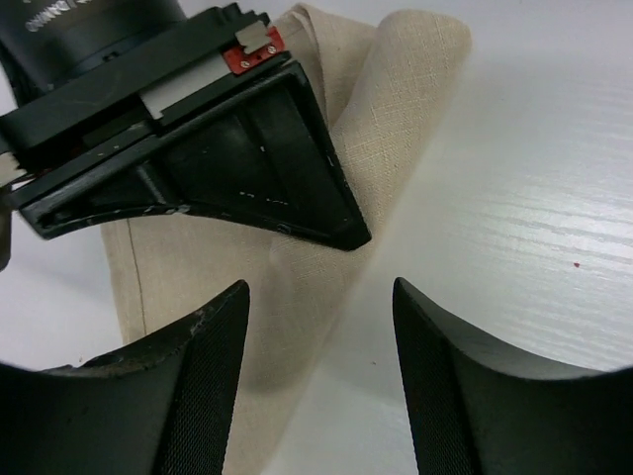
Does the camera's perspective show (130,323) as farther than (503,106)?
Yes

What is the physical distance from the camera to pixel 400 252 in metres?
0.18

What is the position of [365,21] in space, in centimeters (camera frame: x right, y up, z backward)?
(2.3, 11.5, -20.2)

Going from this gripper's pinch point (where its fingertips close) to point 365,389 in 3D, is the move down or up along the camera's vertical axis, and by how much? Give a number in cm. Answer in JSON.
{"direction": "down", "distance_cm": 5.3}

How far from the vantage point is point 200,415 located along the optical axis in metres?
0.09

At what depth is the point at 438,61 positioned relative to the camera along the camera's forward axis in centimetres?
17.4

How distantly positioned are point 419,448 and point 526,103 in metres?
0.15

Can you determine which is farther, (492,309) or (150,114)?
(492,309)

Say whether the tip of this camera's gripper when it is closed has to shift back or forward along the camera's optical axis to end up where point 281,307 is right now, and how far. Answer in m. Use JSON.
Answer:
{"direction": "forward", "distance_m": 0.030}

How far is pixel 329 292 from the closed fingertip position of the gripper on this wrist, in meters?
0.03

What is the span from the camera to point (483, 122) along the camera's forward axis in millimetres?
176

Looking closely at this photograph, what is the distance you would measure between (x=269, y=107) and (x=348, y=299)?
9.9cm

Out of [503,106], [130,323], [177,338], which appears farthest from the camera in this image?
[130,323]

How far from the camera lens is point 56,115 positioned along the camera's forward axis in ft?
0.35

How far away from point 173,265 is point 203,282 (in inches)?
0.95

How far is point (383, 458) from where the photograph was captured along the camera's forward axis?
178mm

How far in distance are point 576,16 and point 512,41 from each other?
2.6cm

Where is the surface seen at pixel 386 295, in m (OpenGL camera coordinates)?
(0.031, -0.027, -0.185)

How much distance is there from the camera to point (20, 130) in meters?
0.11

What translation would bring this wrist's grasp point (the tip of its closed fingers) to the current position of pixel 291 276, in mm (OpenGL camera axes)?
(-12, 2, -24)

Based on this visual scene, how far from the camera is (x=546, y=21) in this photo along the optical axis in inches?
6.72

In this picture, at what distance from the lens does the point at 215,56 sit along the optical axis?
0.12 meters

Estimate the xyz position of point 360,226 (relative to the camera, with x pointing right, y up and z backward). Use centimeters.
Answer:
(1.6, 0.6, -16.5)

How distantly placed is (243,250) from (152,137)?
0.336ft

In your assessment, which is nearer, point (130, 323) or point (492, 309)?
point (492, 309)

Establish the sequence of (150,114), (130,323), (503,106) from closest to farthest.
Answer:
1. (150,114)
2. (503,106)
3. (130,323)
